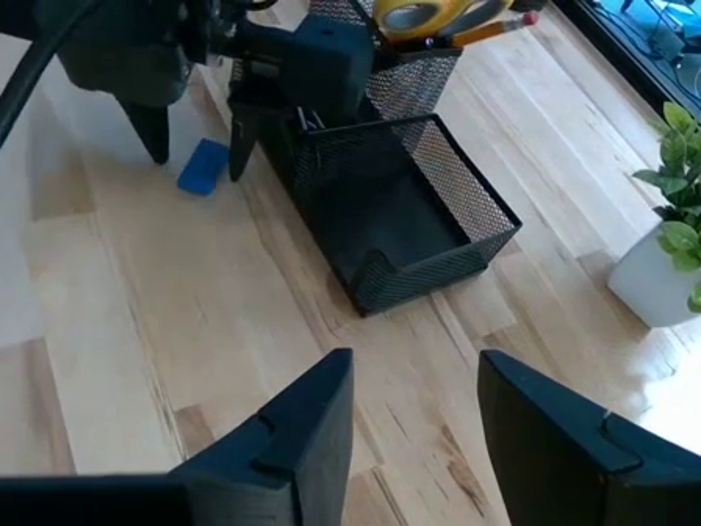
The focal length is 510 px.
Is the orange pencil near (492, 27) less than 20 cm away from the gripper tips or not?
No.

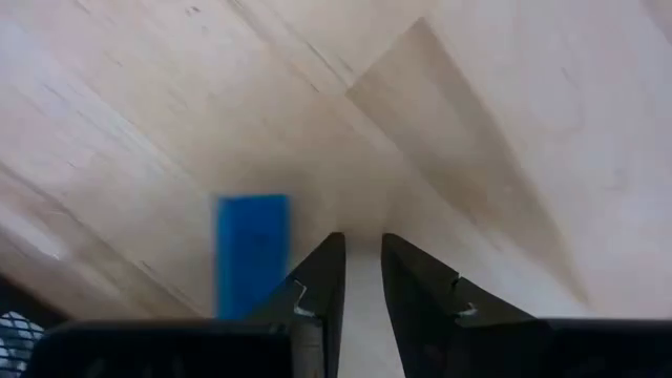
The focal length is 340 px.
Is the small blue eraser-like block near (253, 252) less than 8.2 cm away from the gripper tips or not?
Yes.

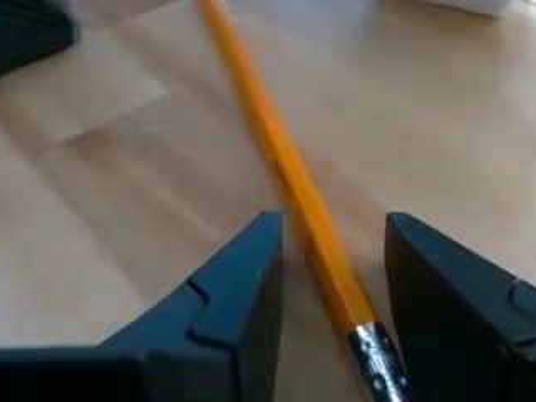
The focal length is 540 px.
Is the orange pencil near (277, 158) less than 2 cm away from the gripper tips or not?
No.

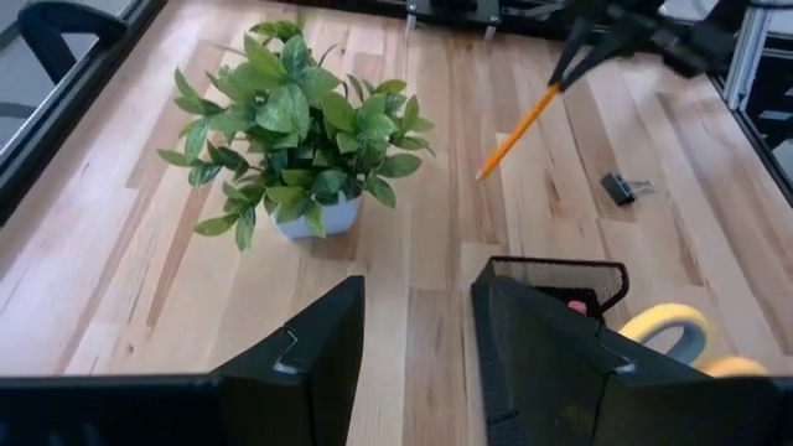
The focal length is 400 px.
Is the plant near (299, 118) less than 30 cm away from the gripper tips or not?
Yes.

